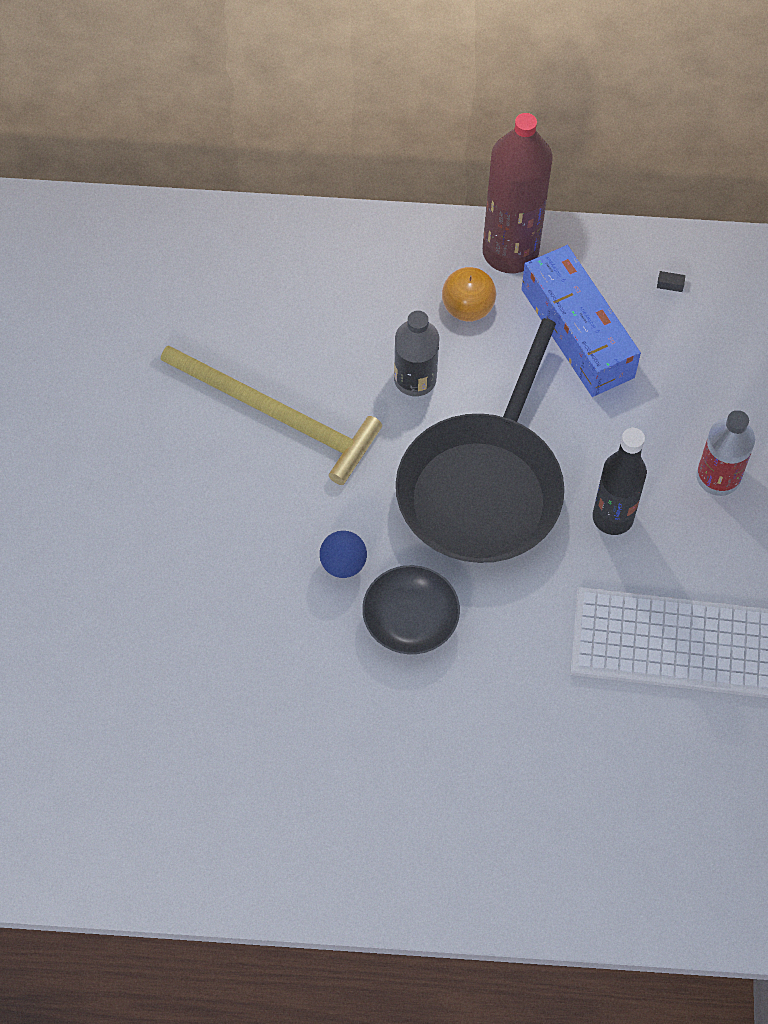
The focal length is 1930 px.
The estimated depth of the bottle at [621, 485] from the camera is 2.63 meters.
The camera is separated from the keyboard at [670, 642] by 2.66 meters.
From the viewpoint of this photo, the surface at [536, 542] is 2.70 meters away.
The distance from the camera to the surface at [453, 471] comes out to 2.80 meters.
The image puts the surface at [549, 98] at a depth of 2.99 meters.
